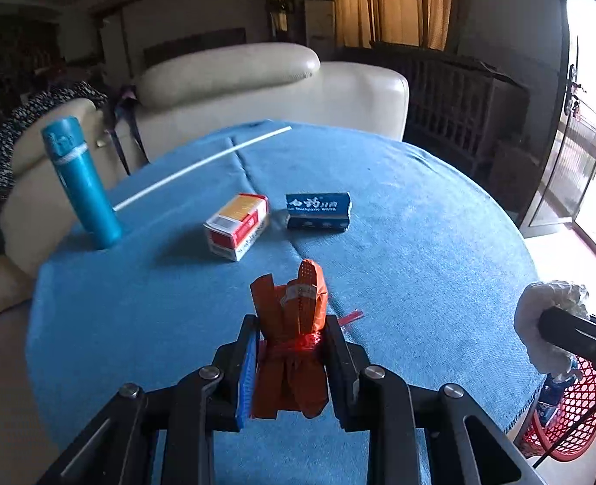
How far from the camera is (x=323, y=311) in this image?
113 millimetres

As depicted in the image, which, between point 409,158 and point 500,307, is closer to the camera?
point 500,307

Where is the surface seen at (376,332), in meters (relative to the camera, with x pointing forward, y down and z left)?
(0.253, 0.091, -0.081)

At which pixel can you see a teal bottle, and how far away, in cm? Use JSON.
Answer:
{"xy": [80, 182], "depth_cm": 28.7}

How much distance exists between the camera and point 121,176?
656mm

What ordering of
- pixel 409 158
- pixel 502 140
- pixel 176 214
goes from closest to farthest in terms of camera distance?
pixel 176 214 < pixel 409 158 < pixel 502 140

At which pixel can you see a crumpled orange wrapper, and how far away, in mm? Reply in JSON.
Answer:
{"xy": [290, 326], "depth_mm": 107}

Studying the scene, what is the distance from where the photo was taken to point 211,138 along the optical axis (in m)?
0.685

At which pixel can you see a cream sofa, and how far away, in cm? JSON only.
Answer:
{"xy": [267, 86], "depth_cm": 66.6}

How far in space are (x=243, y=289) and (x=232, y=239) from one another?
60mm

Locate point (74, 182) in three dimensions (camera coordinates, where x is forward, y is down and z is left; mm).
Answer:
(281, -93, 326)

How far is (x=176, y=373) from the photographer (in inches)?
8.63

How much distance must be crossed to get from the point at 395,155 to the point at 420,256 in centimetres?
33.7

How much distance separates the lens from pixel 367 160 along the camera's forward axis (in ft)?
1.789

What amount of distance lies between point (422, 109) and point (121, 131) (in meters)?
2.222

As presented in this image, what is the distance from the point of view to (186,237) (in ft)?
1.222

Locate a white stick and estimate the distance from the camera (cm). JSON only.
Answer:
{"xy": [199, 164], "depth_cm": 55.7}

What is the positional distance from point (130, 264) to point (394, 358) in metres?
0.363

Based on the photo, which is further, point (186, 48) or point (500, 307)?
point (186, 48)

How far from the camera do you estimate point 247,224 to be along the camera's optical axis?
0.324 m

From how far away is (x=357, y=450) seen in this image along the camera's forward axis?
167 mm

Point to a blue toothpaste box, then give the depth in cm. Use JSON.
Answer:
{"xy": [318, 211], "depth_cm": 34.8}

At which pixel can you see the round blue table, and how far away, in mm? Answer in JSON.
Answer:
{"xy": [418, 260], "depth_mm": 326}
